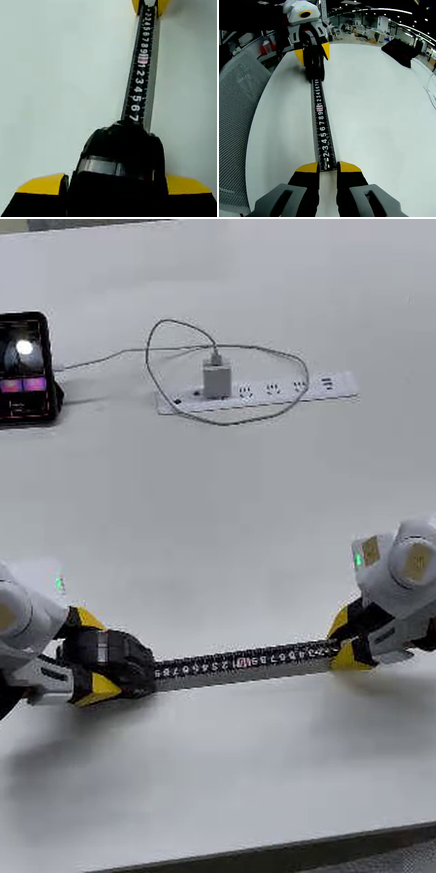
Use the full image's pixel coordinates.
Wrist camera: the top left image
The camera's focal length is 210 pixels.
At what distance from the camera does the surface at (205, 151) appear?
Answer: 17.3 centimetres
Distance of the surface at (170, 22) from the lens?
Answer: 25.9 centimetres
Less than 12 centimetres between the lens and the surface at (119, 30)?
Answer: no
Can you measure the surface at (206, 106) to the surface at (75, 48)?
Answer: 16.7 centimetres
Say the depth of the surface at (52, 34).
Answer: 26.1 centimetres
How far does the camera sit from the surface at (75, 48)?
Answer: 24.4 centimetres
